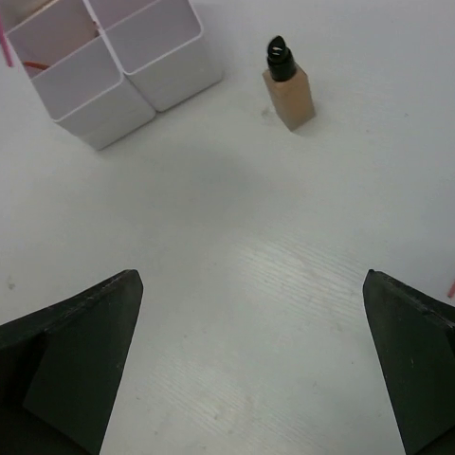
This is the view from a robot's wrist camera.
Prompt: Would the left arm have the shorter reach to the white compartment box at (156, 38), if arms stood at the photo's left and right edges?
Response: Yes

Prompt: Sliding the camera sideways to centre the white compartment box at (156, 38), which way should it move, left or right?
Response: Left

